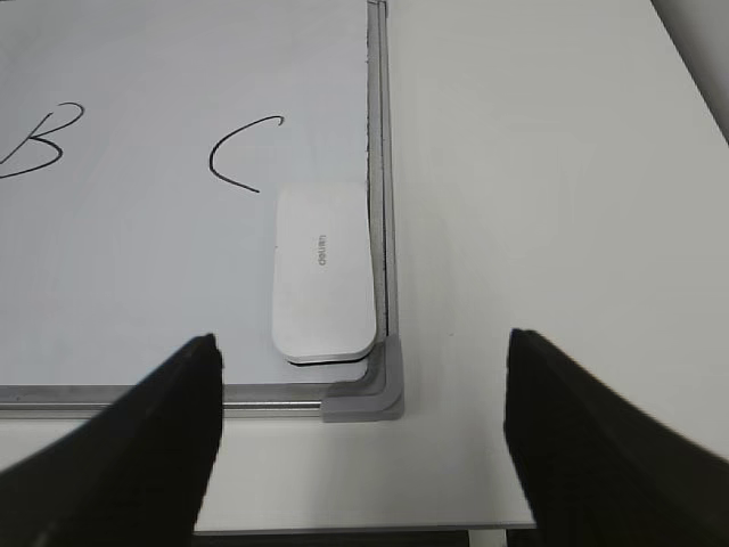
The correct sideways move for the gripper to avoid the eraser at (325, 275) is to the right.
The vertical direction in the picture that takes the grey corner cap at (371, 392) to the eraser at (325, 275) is up.
